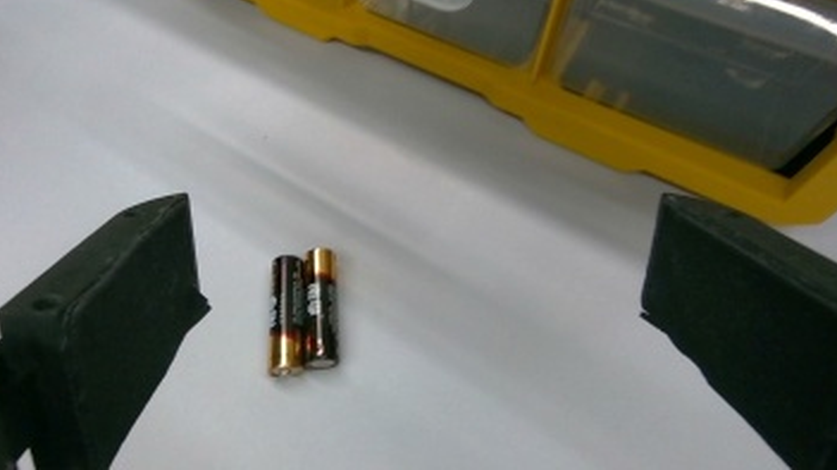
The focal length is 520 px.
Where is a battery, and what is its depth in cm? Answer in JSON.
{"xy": [320, 263], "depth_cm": 22.6}
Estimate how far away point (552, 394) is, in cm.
19.7
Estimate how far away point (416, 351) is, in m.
0.210
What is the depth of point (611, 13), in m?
0.220
